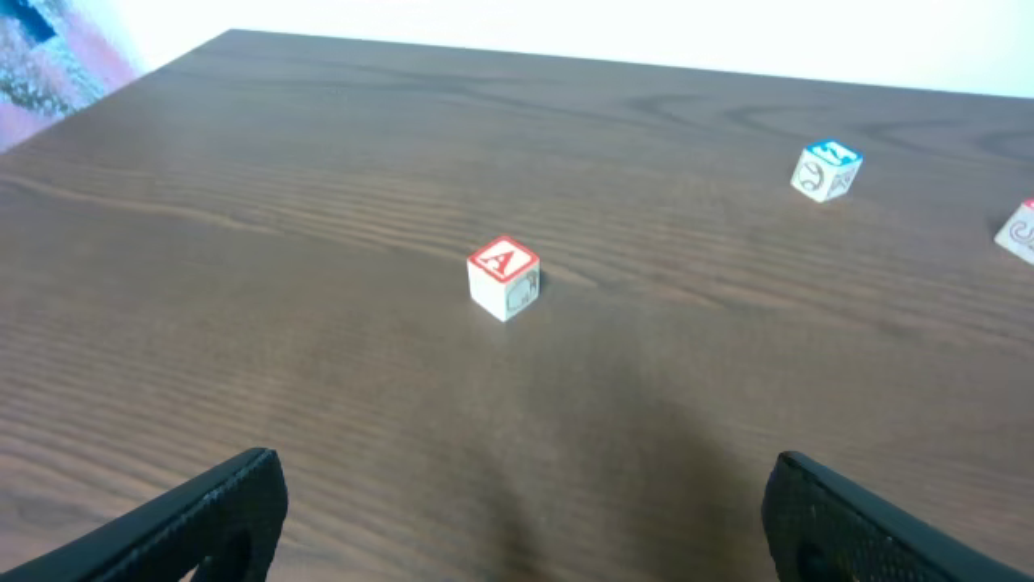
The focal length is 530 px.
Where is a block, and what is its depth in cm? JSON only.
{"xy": [504, 264], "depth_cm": 28.8}
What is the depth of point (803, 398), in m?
0.261
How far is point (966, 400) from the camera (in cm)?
25.9
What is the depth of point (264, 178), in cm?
40.6
